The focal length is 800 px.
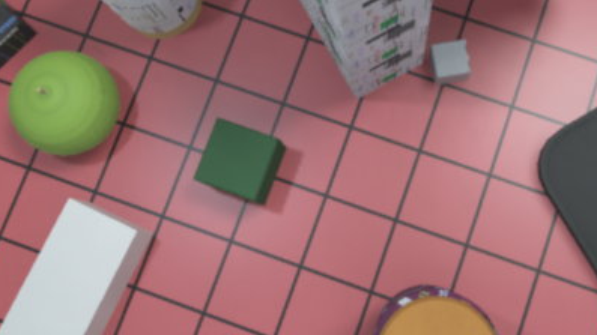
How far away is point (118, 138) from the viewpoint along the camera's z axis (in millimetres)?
611

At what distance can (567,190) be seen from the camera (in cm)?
56.6

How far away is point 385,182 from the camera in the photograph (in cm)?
58.4

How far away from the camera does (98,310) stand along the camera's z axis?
56.2cm

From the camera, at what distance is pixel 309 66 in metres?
0.601

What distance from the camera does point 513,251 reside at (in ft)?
1.864
